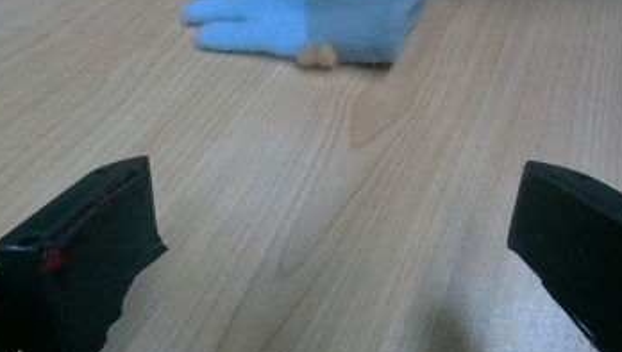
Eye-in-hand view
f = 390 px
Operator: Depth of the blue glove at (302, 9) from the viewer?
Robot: 19.5 cm
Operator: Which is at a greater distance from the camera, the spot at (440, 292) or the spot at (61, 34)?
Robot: the spot at (61, 34)
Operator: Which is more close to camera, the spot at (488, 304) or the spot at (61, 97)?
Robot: the spot at (488, 304)
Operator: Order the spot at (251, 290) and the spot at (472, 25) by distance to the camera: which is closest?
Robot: the spot at (251, 290)
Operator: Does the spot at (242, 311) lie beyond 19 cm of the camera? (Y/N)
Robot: N
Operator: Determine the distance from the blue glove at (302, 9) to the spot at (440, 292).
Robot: 14.8 cm
